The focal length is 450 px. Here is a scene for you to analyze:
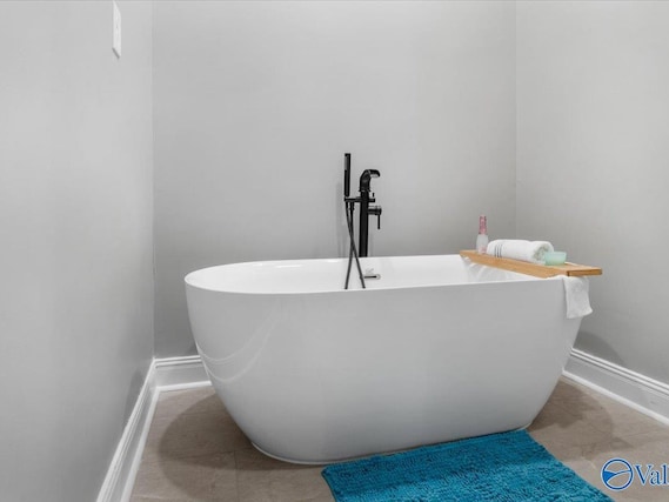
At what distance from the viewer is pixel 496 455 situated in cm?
150

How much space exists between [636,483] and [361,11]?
235cm

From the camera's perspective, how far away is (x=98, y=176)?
45.4 inches

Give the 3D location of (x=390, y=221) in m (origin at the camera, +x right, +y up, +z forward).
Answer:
(0.31, 0.16, 2.43)

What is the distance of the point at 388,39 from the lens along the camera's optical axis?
238cm

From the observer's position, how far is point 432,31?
246cm

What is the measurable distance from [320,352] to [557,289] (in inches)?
34.9

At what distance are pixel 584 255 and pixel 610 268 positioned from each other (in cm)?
16

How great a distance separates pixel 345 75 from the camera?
2.33 meters

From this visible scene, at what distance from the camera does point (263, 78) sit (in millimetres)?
2216

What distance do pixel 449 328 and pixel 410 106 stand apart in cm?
144

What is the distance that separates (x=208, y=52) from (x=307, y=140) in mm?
614

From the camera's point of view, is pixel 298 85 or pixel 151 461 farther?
pixel 298 85

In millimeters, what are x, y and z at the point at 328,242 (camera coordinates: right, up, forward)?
(-29, 43, 2328)

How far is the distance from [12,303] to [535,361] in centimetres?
154

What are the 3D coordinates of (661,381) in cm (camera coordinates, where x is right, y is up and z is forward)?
(136, -54, 181)

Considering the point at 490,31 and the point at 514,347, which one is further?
the point at 490,31

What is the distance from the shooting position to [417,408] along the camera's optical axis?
149 centimetres

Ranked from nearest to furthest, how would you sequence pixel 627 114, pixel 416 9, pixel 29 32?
1. pixel 29 32
2. pixel 627 114
3. pixel 416 9

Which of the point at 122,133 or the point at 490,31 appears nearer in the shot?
the point at 122,133

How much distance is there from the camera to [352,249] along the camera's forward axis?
6.44 ft

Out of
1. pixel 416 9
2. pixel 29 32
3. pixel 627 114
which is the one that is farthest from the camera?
pixel 416 9

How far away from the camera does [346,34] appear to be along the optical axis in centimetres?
232
